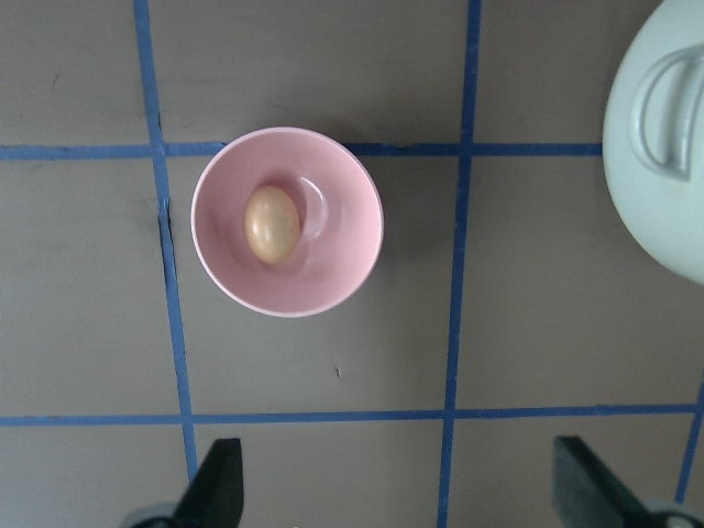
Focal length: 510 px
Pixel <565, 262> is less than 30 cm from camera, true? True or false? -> false
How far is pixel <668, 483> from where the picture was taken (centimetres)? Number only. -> 50.1
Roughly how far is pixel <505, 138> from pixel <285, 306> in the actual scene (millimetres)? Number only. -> 214
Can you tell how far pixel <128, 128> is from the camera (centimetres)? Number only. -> 38.5
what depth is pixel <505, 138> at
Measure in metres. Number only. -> 0.397
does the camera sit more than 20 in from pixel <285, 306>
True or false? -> false
